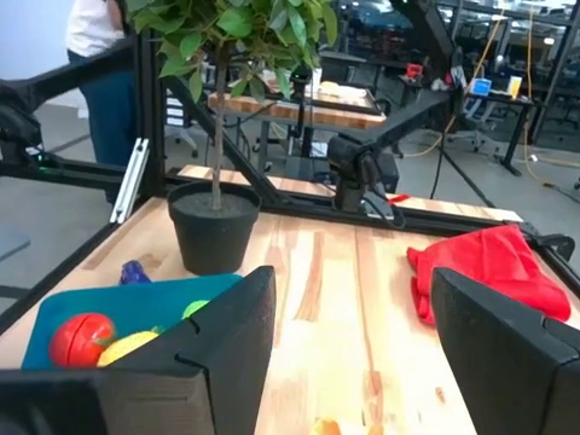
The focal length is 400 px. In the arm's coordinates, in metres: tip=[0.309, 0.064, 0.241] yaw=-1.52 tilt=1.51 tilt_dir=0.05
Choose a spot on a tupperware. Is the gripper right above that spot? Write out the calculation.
Tupperware: at (63, 315)
Spot straight below the gripper: below the picture
Offset right in the picture ≈ -0.229 m
Offset up in the picture ≈ 0.200 m
Picture right, in the arm's axes = (cos(yaw), sin(yaw)) = (cos(-1.52), sin(-1.52)) = (0.051, -0.999)
Picture up, in the arm's axes = (-sin(yaw), cos(yaw)) = (0.999, 0.051)
Move = offset right × picture right + offset up × picture up = -0.229 × (0.051, -0.999) + 0.200 × (0.999, 0.051) = (0.188, 0.239) m
New position = tip + move = (0.309, 0.064) + (0.188, 0.239) = (0.497, 0.303) m
Distance to move = √(0.188² + 0.239²) = 0.304 m
Lined up (within 0.02 m)? 0.304 ≥ 0.02, so no
